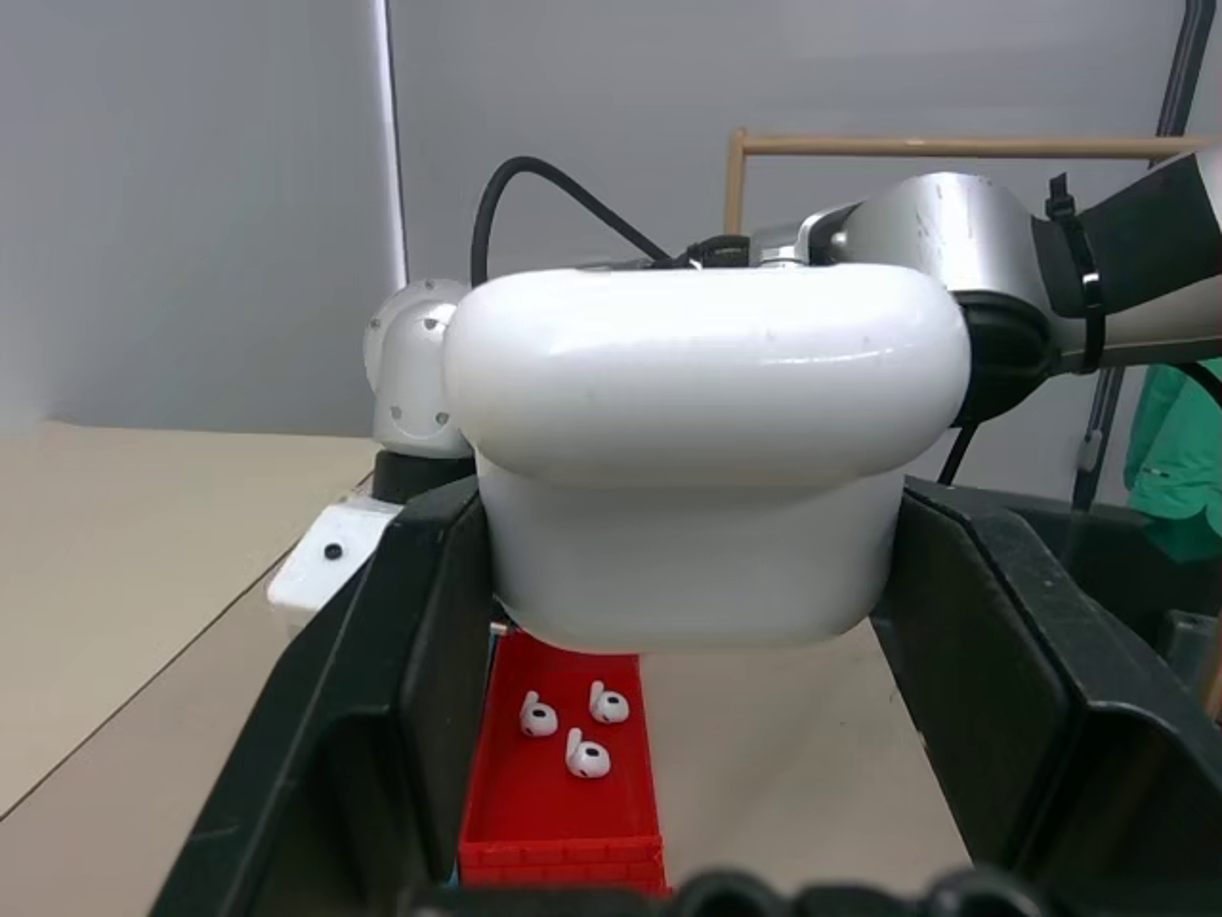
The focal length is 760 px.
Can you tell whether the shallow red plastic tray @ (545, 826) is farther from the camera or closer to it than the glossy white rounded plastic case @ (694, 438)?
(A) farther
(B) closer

(A)

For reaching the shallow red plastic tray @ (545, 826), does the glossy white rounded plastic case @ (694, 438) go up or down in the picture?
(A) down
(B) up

(A)

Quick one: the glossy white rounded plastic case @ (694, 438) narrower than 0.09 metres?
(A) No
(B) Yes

(B)

